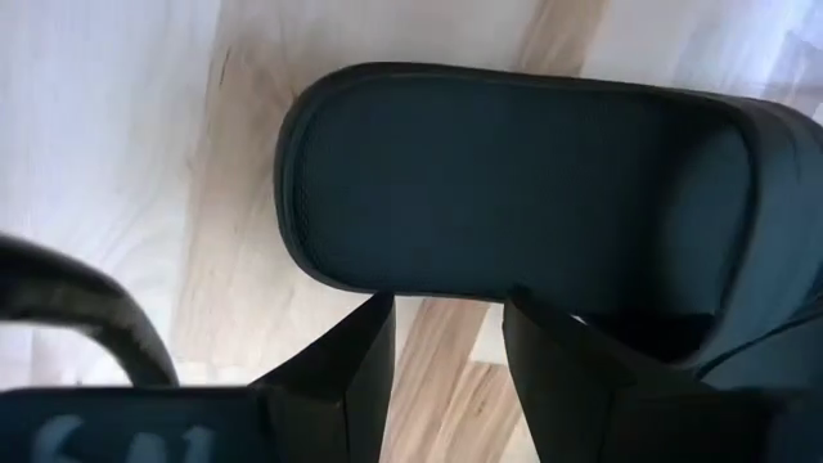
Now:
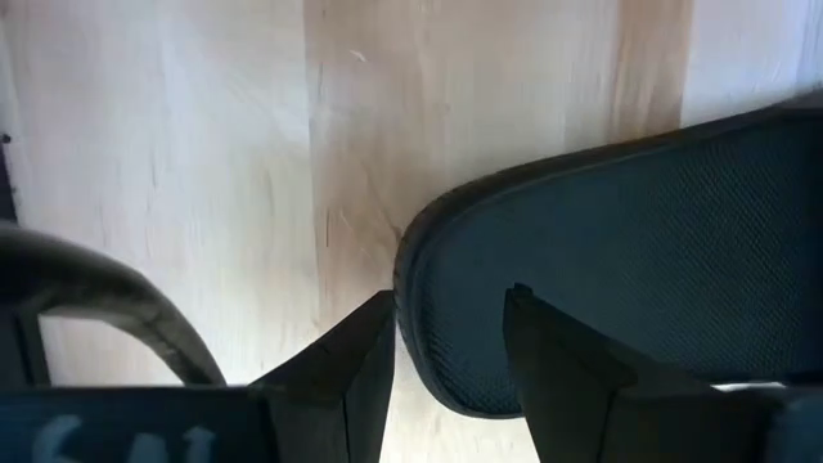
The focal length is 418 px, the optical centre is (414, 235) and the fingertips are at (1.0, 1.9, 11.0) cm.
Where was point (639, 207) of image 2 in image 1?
[517, 133]
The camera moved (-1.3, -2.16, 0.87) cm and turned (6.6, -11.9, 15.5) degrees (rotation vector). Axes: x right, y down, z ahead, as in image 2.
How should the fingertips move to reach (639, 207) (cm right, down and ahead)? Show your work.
Same point in image 1: (517, 133)
Lens distortion: small
Corrected for the turn = (517, 133) rotated by (-6.6, 11.9, -15.5) degrees = (583, 141)
Disparity in y = 141 − 207 = -66 px
Pixels from centre = 141 − 235 = -94 px
Depth = (focal length × move down − pixels from centre × move ahead) ÷ disparity = (418 × (-2.16) − (-94) × 0.87) ÷ (-66) = (-902.88 − (-81.78)) ÷ (-66) = -821.1 ÷ (-66) = 12.4 cm
Right of the camera = (x − centre x) × depth ÷ focal length = (639 − 414) × 12.4 ÷ 418 = 6.7 cm
Down from the camera = (y − centre y) × depth ÷ focal length = (207 − 235) × 12.4 ÷ 418 = -0.8 cm
Offset = (right, down, depth) − fingertips = (6.7, -0.8, 12.4) − (1.0, 1.9, 11.0) = (5.7, -2.7, 1.4) cm
Would closing now pinch that exact spot? no
